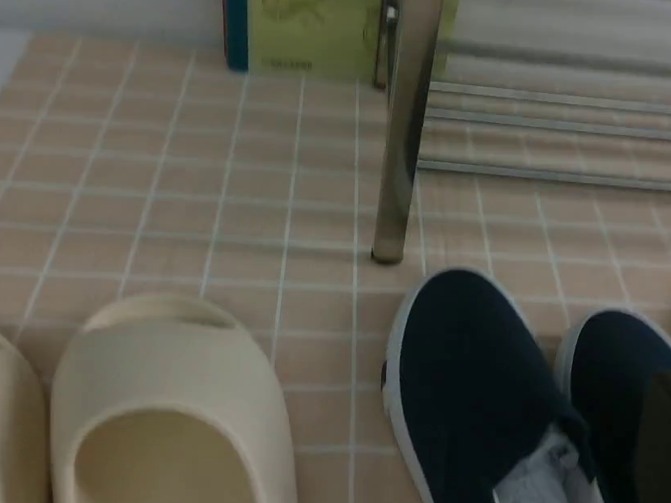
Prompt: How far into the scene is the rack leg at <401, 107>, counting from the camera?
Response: Roughly 16.4 inches.

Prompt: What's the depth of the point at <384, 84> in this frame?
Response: Roughly 25.9 inches.

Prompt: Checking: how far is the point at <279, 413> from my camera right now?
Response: Roughly 15.5 inches.

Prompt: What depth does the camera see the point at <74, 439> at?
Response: Roughly 12.9 inches.

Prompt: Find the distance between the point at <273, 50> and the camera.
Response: Roughly 25.2 inches.

